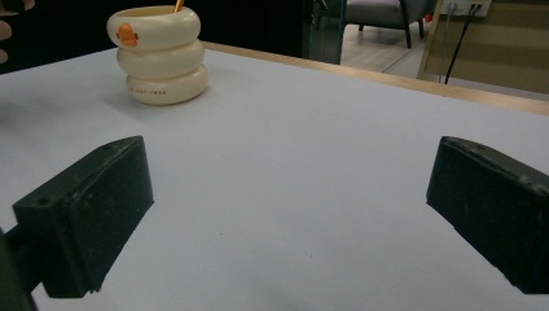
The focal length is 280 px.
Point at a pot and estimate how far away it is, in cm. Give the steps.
Position in the image: (161, 55)
Edge pixels: (118, 62), (203, 47)
Size in the image = √((203 - 118)² + (62 - 47)²) = 86 px
Real size ≈ 9.9 cm
Distance = focal length · real size / size in the image = 280 · 9.9 / 86 = 32.2 cm
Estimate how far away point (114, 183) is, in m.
0.069
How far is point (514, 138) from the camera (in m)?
0.260
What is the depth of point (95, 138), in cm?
28.8
